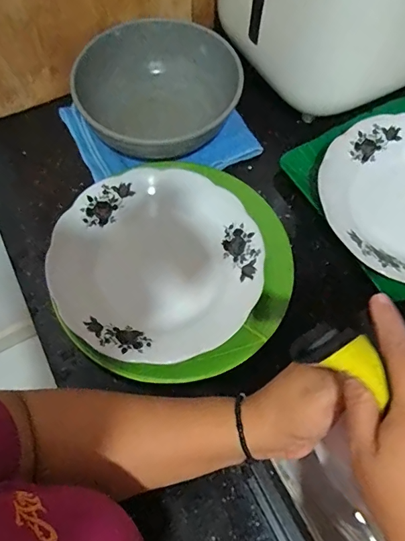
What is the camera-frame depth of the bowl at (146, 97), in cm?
51.6
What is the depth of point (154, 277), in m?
0.41
